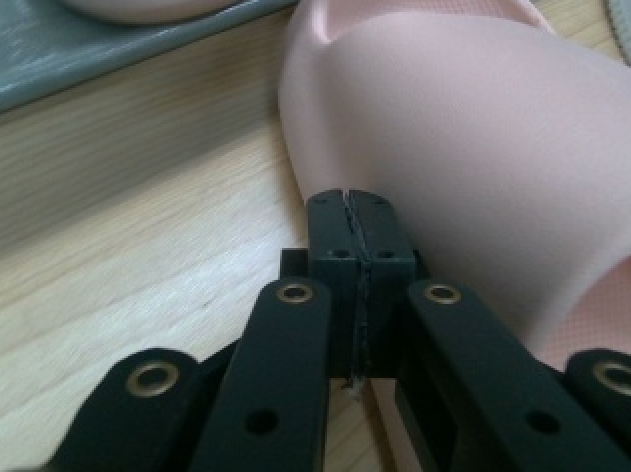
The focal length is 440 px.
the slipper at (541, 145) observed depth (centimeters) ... 8
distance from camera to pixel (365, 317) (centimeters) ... 8
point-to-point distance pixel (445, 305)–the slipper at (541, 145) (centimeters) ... 4
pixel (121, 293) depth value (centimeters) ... 12
